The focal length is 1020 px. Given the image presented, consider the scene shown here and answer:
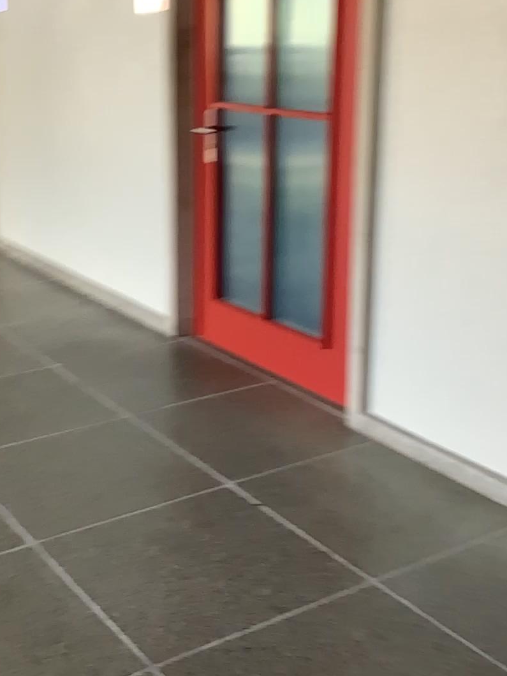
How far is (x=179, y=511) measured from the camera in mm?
3170

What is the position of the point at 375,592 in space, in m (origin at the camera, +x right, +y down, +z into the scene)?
(0.31, 0.66, 2.77)

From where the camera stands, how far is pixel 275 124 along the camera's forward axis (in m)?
4.17

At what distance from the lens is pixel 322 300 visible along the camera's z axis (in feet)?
12.7

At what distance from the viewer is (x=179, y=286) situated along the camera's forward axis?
186 inches

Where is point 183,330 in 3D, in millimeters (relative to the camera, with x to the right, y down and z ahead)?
(-323, -39, 4755)

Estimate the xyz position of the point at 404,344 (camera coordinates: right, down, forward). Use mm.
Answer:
(517, 18, 3593)

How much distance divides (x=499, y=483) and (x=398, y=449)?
1.32 feet

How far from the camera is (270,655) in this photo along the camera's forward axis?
2498 millimetres

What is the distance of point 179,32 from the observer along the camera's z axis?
14.6 ft

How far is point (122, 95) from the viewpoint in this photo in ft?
15.9

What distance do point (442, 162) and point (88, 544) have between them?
161 centimetres

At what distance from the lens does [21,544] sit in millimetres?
2942

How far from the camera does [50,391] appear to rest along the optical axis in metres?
4.08
